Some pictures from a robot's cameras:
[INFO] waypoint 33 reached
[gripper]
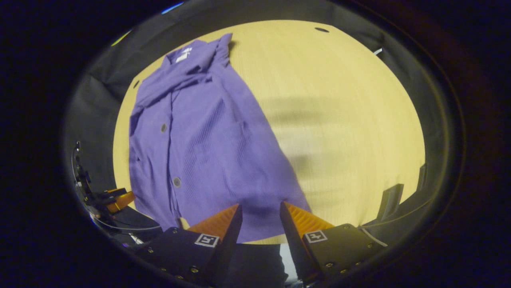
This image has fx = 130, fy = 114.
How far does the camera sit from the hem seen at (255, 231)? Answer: About 159 mm from the camera.
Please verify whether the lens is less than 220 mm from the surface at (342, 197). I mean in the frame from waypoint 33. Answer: Yes.
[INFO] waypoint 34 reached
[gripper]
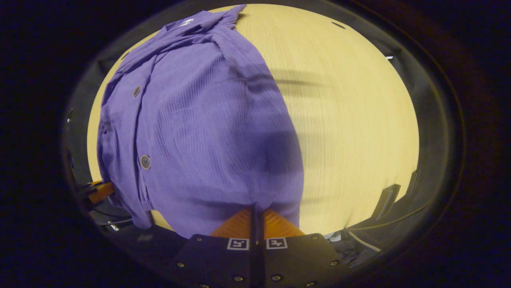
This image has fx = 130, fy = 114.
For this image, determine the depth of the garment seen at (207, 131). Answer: 123 mm.
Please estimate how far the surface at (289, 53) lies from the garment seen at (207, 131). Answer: Straight line: 165 mm.
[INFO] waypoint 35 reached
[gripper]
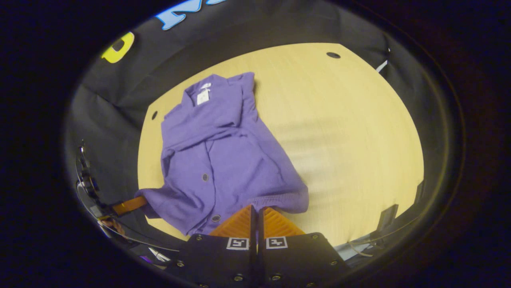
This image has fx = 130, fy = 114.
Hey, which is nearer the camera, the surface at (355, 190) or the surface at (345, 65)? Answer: The surface at (355, 190) is nearer the lens.
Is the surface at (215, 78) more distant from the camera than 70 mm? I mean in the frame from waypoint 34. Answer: Yes.
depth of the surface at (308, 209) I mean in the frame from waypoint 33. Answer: Its depth is about 154 mm.
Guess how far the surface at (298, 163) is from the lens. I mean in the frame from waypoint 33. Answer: Depth: 170 mm.
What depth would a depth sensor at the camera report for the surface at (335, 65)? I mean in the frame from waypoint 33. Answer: Around 177 mm.
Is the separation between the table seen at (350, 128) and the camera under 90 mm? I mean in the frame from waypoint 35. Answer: No.
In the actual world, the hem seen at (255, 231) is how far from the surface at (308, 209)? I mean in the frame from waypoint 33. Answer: Estimated: 90 mm.
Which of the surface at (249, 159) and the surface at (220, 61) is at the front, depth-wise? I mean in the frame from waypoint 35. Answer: It's the surface at (249, 159).
